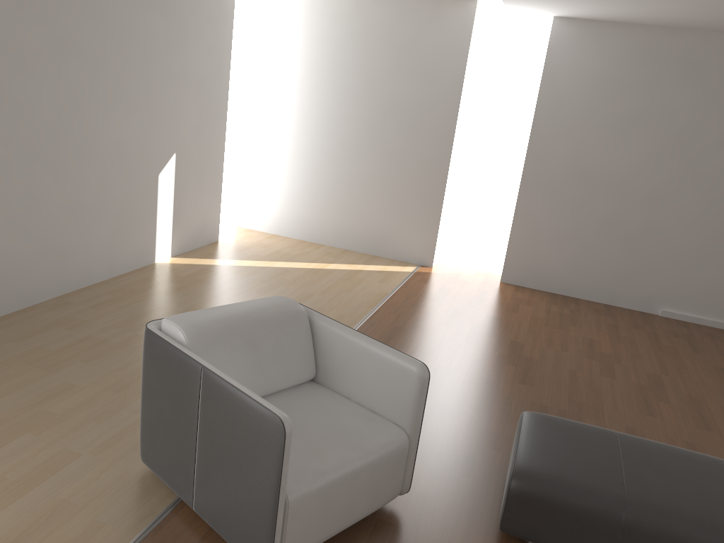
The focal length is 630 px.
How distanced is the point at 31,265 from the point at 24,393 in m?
1.28

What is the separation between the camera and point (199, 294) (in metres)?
4.82

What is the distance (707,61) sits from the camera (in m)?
5.33

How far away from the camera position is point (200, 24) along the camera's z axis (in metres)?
5.33

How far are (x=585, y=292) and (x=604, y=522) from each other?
403 cm

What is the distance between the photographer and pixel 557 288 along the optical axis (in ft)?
20.2

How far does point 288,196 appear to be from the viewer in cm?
682

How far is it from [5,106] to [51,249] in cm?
100

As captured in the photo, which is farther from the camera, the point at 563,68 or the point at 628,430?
the point at 563,68

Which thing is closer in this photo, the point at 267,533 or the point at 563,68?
the point at 267,533

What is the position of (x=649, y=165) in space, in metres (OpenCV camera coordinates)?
(2.59, -0.96, 5.65)

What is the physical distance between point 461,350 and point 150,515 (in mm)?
2549

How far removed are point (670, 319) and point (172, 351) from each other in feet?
16.4

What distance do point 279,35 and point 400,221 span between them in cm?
228

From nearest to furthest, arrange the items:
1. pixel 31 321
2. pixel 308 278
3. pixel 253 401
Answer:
pixel 253 401, pixel 31 321, pixel 308 278

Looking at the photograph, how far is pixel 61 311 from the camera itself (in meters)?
4.16

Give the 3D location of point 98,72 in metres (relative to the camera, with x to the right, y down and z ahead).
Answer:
(-1.82, -1.37, 4.33)

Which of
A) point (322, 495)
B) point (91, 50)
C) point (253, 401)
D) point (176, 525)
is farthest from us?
point (91, 50)

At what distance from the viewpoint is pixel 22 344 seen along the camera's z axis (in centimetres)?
363

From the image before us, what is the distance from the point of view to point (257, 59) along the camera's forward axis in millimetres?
6570

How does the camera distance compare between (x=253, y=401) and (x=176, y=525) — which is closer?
(x=253, y=401)

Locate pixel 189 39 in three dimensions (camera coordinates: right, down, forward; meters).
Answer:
(-1.44, -1.93, 5.23)

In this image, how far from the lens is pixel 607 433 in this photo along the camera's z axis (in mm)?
2805
